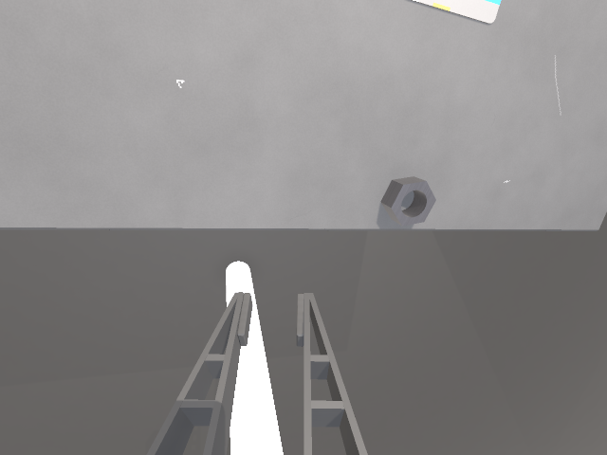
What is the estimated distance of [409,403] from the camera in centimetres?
167.3

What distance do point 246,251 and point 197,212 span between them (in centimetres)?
98.8

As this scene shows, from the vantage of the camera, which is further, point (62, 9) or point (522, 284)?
point (522, 284)

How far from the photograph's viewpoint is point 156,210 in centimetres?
16.4

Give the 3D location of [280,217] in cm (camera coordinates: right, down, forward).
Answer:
(-1.4, -0.6, 18.2)

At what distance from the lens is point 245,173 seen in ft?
0.553

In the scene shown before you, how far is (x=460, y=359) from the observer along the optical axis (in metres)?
1.648

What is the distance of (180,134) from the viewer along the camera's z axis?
0.154 m

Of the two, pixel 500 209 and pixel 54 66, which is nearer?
pixel 54 66

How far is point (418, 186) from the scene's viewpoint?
181 mm

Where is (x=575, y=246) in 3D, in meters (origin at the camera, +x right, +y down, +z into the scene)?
(1.353, 0.097, 1.557)

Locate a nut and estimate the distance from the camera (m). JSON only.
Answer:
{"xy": [415, 207], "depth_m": 0.195}

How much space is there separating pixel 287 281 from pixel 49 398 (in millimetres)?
977

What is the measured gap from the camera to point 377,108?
0.173 m

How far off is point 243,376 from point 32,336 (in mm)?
893

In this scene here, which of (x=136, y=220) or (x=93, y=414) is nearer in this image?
(x=136, y=220)

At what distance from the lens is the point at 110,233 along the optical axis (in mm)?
1007

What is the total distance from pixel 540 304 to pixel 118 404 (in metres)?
2.044
